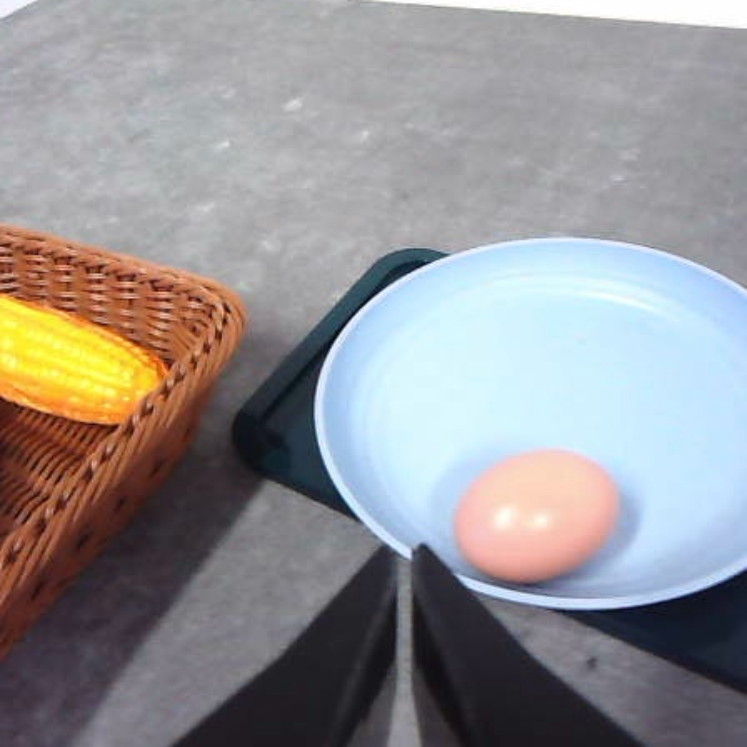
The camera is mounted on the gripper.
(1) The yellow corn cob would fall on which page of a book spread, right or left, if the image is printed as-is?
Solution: left
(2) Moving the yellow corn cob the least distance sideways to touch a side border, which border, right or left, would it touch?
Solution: left
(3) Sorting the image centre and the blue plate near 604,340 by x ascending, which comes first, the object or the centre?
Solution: the centre
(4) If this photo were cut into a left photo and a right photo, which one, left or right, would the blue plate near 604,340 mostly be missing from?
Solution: left
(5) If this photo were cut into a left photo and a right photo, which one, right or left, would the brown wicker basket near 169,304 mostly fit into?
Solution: left
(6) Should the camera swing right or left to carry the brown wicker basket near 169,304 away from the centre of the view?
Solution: right
